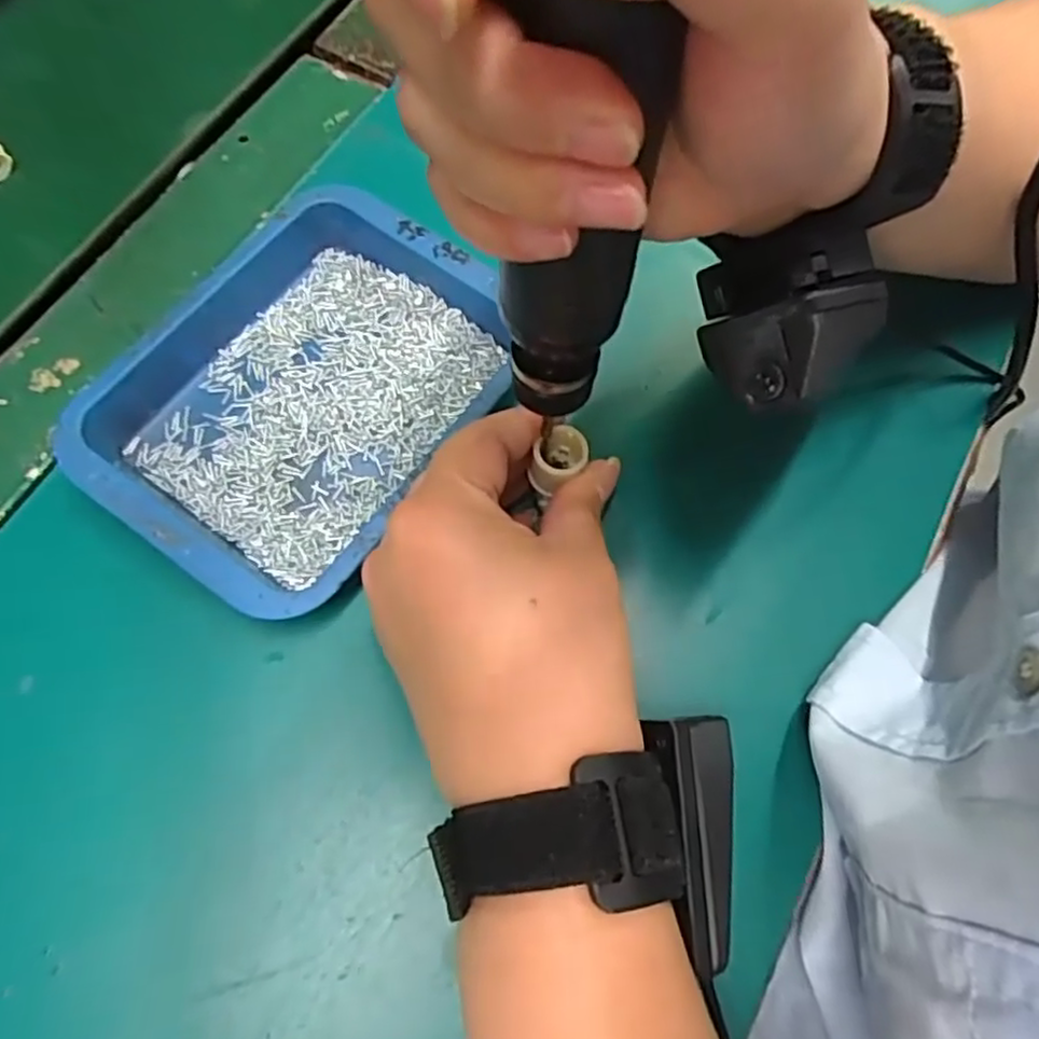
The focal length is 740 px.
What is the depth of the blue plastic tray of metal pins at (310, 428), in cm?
28.3
